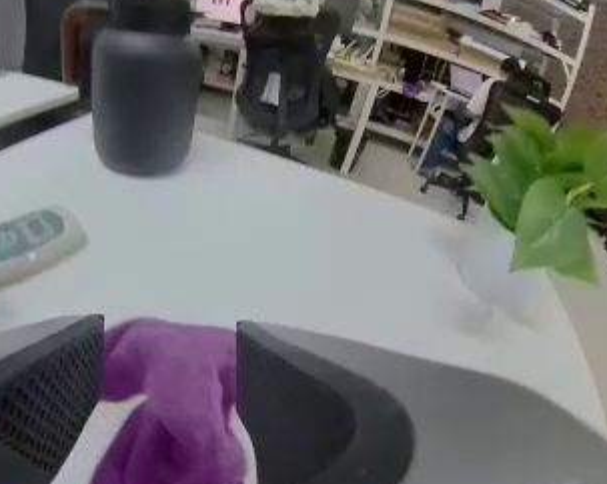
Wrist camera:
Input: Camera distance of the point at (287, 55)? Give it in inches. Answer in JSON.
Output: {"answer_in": 54.6}
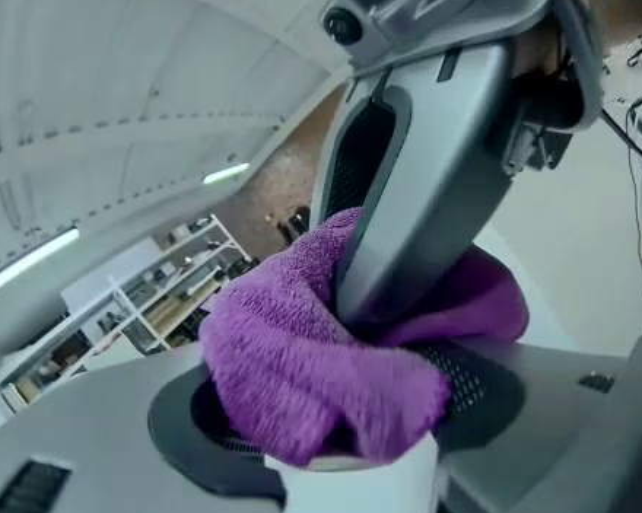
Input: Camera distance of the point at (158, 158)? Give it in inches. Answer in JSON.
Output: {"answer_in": 101.0}
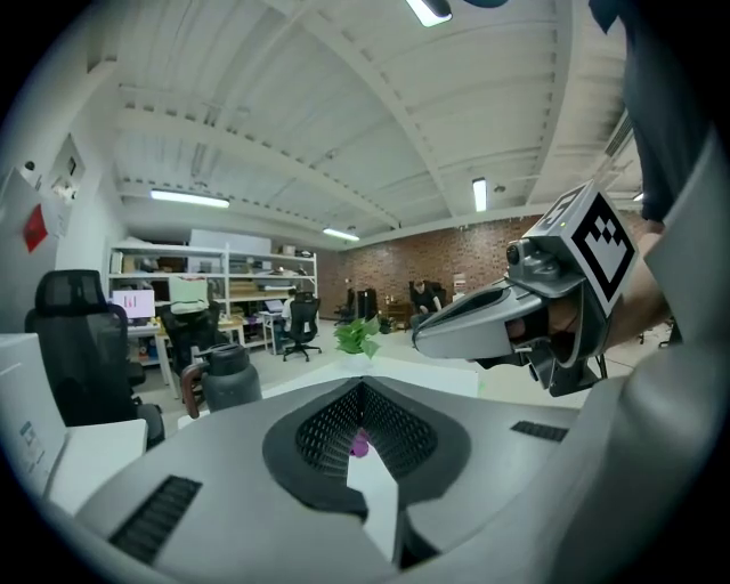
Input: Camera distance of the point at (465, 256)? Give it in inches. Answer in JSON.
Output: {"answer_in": 147.2}
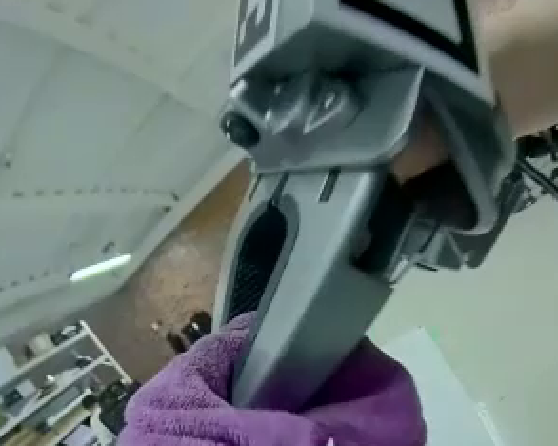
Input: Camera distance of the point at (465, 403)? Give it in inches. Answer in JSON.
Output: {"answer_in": 15.3}
